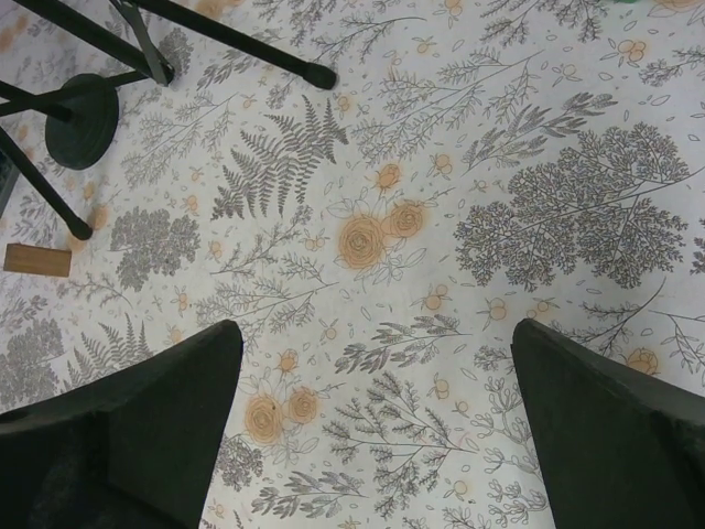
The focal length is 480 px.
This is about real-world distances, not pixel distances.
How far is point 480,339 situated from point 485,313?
19mm

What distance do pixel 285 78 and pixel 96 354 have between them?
348mm

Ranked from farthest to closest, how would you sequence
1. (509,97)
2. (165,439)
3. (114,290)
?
(114,290)
(509,97)
(165,439)

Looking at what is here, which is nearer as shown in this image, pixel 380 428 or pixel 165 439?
pixel 165 439

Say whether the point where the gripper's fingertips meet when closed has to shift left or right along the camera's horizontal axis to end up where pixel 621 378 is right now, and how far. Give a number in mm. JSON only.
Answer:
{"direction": "right", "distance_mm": 46}

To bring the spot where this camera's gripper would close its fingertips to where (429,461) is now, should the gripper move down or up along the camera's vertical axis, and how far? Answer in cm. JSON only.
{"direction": "down", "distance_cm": 12.0}

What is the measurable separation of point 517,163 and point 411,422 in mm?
201

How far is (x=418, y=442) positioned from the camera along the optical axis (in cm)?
34.1

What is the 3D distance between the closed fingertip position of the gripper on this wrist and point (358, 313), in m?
0.229

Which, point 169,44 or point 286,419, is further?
point 169,44

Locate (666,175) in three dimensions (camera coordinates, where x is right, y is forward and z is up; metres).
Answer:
(0.197, 0.286, 0.056)

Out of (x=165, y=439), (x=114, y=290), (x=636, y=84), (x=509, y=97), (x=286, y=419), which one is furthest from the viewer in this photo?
(x=114, y=290)

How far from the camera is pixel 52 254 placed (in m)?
0.540

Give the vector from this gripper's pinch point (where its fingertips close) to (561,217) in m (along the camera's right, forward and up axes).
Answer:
(0.133, 0.164, 0.052)

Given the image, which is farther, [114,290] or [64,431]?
[114,290]

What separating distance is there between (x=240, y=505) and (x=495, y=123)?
14.66 inches

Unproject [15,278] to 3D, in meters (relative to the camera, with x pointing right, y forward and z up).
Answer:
(-0.415, 0.607, -0.017)

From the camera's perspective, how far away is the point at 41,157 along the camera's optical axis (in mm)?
613

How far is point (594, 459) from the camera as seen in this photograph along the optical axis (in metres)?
0.090

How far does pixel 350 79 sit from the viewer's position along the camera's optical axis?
408mm

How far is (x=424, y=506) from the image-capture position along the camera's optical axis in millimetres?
333

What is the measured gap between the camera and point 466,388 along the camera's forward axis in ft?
1.080

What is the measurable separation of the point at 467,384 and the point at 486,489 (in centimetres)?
7.1

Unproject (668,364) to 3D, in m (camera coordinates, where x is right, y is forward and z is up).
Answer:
(0.190, 0.273, -0.060)

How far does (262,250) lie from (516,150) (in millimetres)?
229

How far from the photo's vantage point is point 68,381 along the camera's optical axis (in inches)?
21.06

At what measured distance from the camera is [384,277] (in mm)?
370
